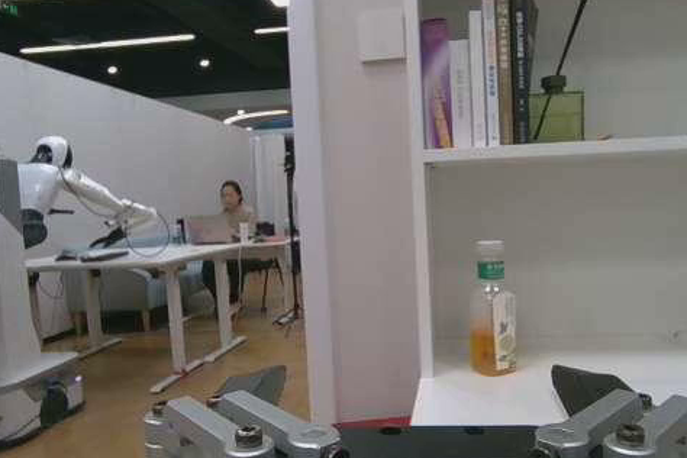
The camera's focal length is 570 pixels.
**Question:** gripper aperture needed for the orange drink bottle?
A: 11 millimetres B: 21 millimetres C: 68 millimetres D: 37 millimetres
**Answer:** C

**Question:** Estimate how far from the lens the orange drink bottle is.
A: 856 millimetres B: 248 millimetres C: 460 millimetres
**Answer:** A

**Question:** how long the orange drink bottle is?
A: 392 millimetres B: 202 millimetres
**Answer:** B

